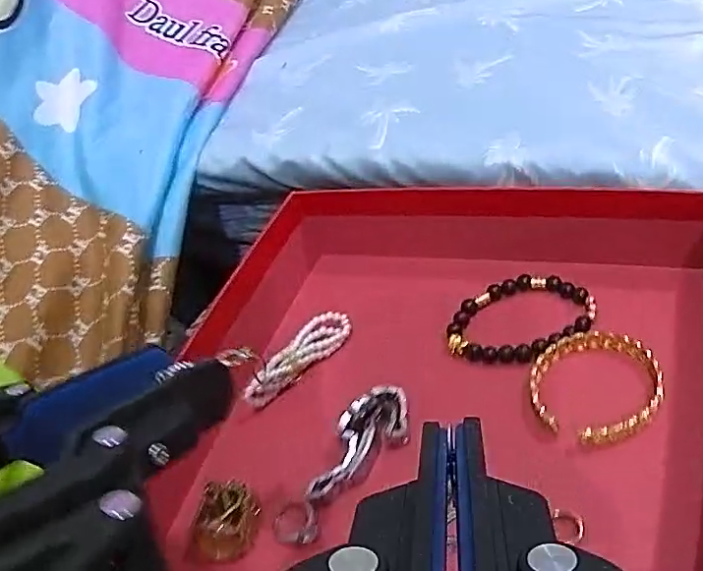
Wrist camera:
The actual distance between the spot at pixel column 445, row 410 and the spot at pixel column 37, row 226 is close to 325 millimetres.
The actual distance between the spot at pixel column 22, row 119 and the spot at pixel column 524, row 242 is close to 395 millimetres.
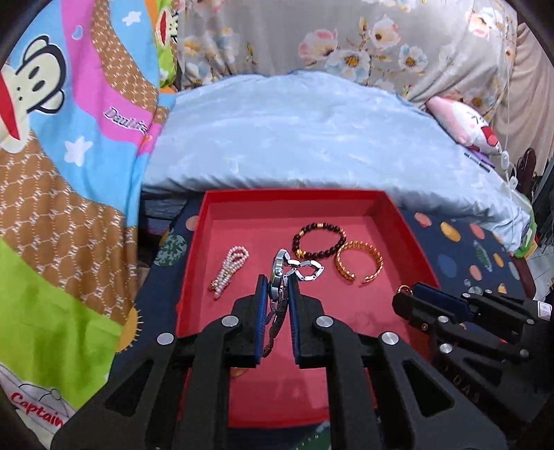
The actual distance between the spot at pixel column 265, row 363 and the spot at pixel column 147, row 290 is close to 151 millimetres.
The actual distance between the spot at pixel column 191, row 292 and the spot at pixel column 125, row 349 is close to 106 millimetres.
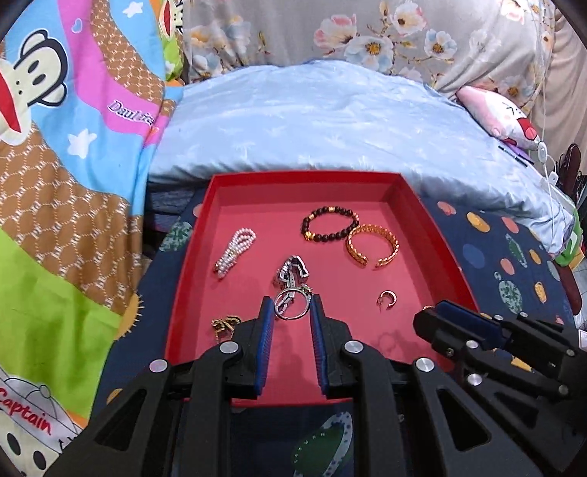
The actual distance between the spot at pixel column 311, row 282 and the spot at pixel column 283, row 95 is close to 533 millimetres.
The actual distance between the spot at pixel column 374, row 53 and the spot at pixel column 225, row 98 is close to 710 millimetres.
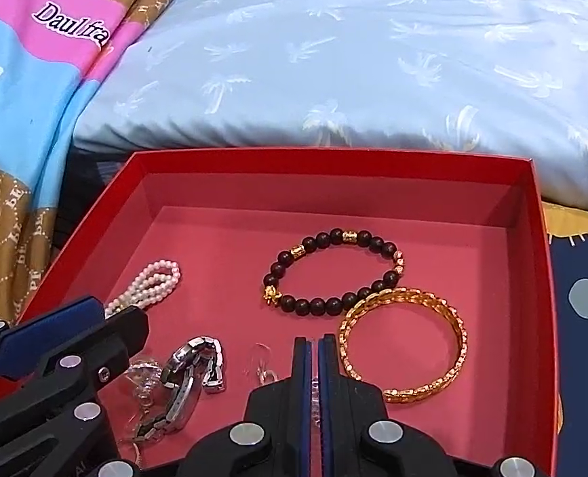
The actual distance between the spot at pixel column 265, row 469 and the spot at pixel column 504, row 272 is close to 169 millimetres.
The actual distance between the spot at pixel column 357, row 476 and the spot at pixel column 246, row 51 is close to 348 millimetres.
